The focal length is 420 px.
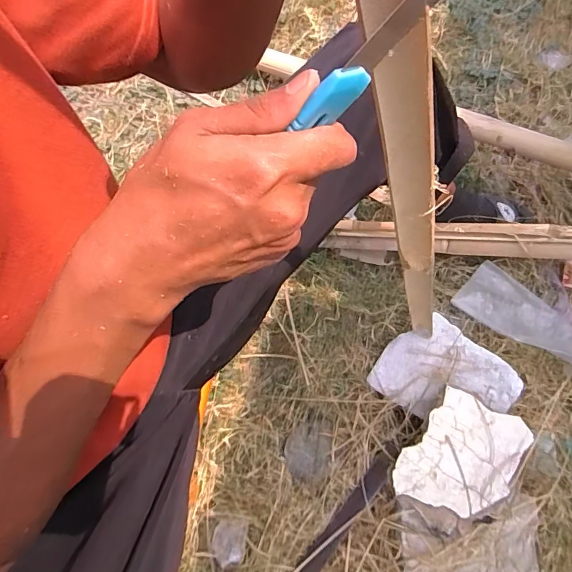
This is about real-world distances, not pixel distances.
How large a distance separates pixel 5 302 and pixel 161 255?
0.128 meters

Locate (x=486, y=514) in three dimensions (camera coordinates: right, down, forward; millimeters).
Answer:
(264, 290, 572)

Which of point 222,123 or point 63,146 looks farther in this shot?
point 63,146

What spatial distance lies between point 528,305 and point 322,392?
15.18 inches

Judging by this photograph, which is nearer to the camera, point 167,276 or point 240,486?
point 167,276

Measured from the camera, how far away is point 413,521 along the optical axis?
1.994ft

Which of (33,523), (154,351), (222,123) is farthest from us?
(154,351)

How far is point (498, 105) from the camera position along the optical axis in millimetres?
803

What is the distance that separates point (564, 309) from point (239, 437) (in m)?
0.590

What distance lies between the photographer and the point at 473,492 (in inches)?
22.54

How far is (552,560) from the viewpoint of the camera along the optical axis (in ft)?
1.987

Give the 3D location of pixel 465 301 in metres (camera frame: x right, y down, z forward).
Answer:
(0.315, 0.023, 0.712)

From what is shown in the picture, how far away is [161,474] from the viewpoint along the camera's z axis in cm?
41.7

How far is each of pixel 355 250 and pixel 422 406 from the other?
0.921 ft

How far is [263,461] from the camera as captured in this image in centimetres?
71.0

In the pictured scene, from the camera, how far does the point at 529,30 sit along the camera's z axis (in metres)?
0.861

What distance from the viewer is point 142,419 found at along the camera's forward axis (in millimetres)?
416

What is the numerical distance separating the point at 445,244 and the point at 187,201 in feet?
2.054

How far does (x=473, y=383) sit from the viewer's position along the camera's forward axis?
0.637m

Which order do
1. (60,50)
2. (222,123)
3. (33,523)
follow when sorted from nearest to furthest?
(222,123) < (60,50) < (33,523)

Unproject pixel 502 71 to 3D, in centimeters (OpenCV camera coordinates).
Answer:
(48.0, -47.5, 81.9)

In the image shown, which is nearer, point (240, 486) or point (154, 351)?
point (154, 351)

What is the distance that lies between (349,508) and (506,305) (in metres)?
0.409
